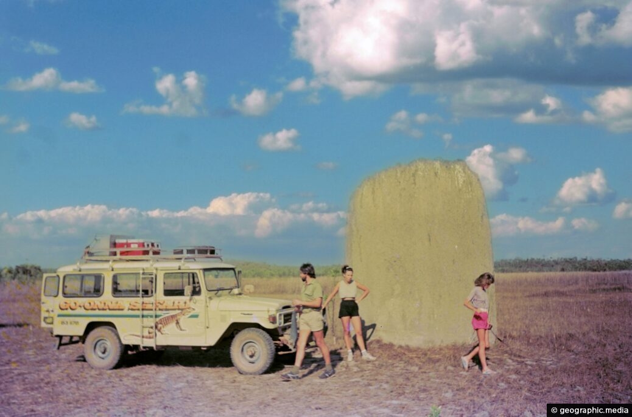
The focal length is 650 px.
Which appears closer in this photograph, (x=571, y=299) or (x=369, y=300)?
(x=369, y=300)

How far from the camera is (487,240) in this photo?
1446cm

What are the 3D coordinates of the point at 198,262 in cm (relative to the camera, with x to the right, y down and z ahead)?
(-235, 108, 1312)

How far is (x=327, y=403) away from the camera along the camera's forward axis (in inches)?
397

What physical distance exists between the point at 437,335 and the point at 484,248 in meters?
2.19

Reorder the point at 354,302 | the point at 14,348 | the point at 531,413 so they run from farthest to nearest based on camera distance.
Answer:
the point at 14,348, the point at 354,302, the point at 531,413

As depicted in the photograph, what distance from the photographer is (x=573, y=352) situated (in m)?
13.7

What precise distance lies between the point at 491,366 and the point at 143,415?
6.61 m

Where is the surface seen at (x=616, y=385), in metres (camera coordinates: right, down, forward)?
(4.86, 2.87, 10.58)

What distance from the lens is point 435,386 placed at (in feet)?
36.5

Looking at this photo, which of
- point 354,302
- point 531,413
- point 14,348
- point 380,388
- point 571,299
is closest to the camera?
point 531,413

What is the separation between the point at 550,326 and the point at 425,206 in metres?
6.43

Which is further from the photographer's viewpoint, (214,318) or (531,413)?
(214,318)

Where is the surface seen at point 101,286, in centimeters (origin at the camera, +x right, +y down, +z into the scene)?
(-444, 161, 1354)

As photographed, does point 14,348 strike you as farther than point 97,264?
Yes

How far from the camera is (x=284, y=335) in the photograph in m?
12.5

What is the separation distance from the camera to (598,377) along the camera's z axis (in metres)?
11.3

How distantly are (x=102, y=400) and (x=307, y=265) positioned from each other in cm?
417

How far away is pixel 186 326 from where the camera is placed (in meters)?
12.7

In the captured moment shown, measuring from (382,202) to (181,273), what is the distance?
15.6ft

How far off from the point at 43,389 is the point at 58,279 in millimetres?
2957

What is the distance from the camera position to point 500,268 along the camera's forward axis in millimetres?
61281

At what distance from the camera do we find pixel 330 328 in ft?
55.5
